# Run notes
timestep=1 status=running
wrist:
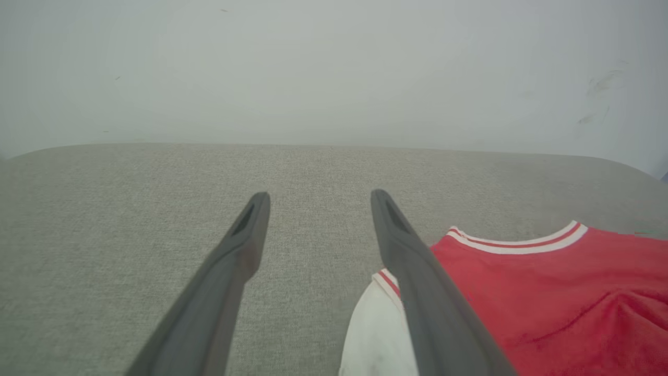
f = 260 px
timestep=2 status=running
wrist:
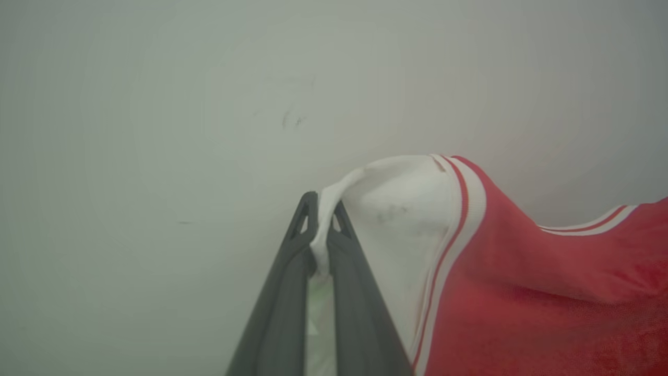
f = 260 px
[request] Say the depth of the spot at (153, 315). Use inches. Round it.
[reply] approx. 10 inches
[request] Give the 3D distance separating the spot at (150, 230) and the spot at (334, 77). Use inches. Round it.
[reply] approx. 9 inches
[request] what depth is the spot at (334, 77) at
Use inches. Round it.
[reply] approx. 8 inches
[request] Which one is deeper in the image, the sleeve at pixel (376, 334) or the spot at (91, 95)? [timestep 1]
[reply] the spot at (91, 95)
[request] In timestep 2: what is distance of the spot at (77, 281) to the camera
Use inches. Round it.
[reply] approx. 10 inches
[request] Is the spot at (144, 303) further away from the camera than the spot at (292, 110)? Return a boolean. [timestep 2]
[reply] true
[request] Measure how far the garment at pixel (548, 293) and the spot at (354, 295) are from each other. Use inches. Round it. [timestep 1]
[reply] approx. 6 inches
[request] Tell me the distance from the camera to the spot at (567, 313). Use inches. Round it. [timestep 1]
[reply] approx. 7 inches
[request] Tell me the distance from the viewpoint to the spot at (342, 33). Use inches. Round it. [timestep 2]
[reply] approx. 8 inches
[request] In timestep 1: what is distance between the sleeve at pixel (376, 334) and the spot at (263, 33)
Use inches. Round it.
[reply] approx. 19 inches
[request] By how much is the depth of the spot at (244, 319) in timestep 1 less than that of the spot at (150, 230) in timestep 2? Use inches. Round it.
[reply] 3 inches
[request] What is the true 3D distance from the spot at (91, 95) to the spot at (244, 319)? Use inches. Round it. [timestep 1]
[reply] approx. 22 inches
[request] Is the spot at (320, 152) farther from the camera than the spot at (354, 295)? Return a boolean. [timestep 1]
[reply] true
